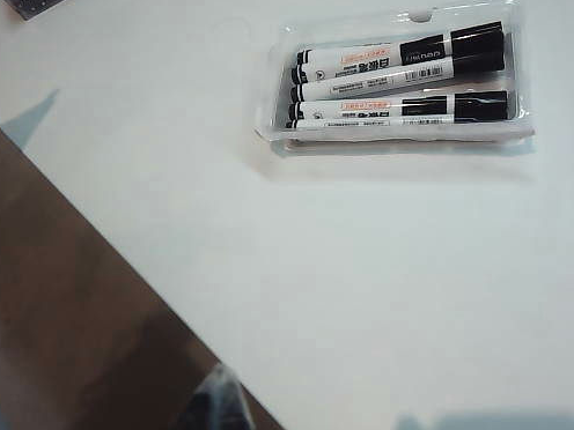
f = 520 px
1. Guess how far the packaging box located at column 284, row 120 is from the lens. Answer in a sentence.
The scene depth at the packaging box located at column 284, row 120 is 37.2cm.
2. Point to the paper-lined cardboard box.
I can't answer that: there isn't a paper-lined cardboard box in the photo.
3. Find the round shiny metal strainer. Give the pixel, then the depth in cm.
No round shiny metal strainer in view, so I can't say.
